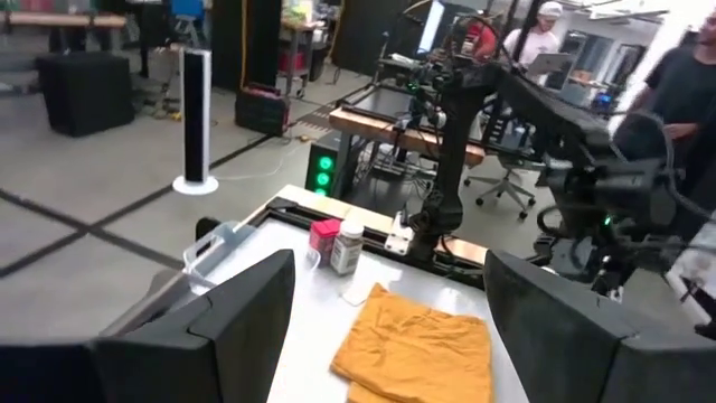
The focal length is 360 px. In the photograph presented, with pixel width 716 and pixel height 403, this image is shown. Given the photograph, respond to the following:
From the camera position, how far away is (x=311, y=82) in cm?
585.7

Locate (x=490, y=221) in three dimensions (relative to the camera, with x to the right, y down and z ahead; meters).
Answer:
(1.087, 0.136, 3.020)

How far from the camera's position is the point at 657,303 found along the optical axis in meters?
2.435

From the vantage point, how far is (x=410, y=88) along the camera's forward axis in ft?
5.971

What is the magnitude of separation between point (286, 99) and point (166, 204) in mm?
1846

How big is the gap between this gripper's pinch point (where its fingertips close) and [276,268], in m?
0.037

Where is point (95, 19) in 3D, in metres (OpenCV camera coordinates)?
(-2.179, -1.524, 2.951)

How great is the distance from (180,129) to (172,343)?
3780mm

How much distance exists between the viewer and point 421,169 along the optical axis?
2974mm

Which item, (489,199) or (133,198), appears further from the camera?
(489,199)

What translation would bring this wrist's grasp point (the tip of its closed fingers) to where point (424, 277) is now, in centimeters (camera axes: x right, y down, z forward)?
(12.8, 13.6, 67.0)

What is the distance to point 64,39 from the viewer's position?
9.606ft

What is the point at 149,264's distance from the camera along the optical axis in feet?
5.920

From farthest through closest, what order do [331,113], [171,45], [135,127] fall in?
1. [171,45]
2. [135,127]
3. [331,113]

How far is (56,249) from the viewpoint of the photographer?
176.7 centimetres

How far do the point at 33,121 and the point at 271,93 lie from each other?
195.2cm

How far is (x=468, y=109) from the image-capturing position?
0.674 m

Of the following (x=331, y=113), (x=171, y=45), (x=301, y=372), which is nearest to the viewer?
(x=301, y=372)

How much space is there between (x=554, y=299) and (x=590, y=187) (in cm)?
47.3

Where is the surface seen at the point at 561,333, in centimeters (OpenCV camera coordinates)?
(4.0, 2.6, 7.2)

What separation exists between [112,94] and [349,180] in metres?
2.151

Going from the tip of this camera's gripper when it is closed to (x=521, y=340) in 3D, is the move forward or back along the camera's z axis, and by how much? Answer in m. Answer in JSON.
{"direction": "back", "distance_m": 0.024}

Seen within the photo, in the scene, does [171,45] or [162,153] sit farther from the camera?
[171,45]

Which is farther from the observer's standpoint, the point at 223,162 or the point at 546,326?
the point at 223,162

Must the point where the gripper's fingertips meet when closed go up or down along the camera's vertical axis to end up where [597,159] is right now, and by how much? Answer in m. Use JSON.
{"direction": "up", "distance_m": 0.077}

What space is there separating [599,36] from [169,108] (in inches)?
188.38

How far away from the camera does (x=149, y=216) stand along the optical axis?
2.141 m
